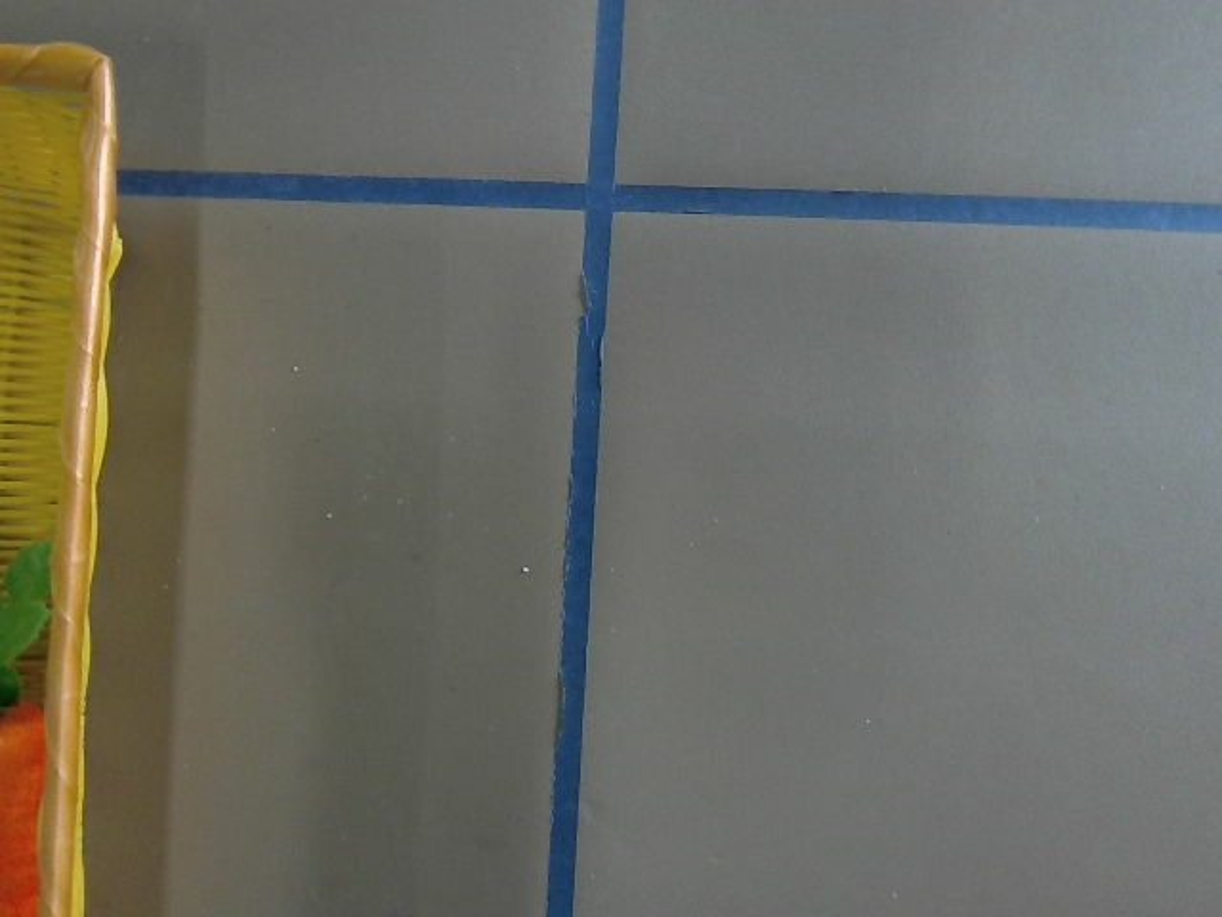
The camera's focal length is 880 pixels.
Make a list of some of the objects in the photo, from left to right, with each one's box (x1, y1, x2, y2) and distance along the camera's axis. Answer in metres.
yellow wicker basket: [0, 44, 118, 917]; 0.299 m
orange plush carrot: [0, 543, 52, 917]; 0.317 m

